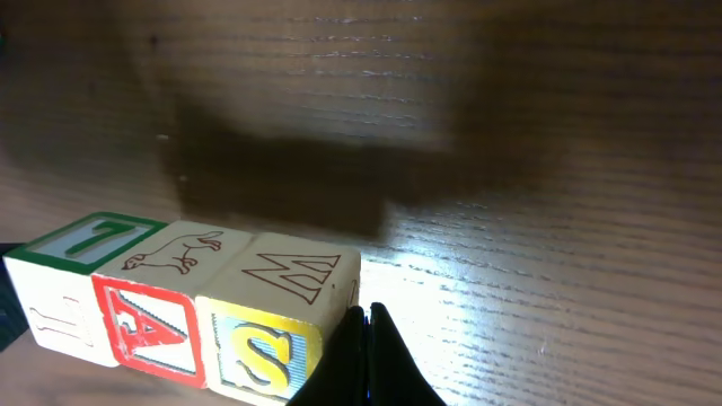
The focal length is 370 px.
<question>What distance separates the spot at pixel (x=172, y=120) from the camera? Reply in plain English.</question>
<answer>I'd say 14.0cm.</answer>
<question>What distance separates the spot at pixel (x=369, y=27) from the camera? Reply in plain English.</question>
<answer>I'd say 11.1cm.</answer>
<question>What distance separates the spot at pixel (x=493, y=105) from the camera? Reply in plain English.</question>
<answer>I'd say 10.7cm.</answer>
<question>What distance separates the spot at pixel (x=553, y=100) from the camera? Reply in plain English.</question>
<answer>I'd say 10.2cm.</answer>
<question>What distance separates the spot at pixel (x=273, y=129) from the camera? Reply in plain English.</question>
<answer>I'd say 12.8cm.</answer>
